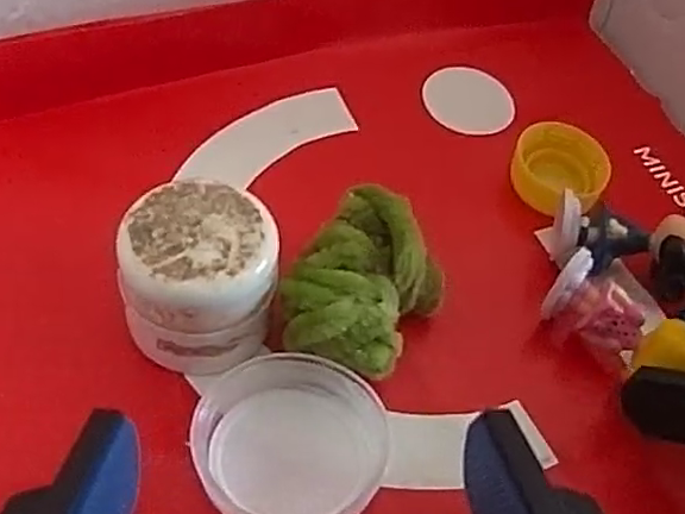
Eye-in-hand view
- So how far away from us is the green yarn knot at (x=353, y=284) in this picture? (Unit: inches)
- 6.1 inches
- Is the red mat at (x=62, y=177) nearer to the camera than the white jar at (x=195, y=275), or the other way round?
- The white jar
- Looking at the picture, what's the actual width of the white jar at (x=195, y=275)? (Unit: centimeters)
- 3.3 centimeters
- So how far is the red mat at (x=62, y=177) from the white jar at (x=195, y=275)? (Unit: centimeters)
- 7.6 centimeters
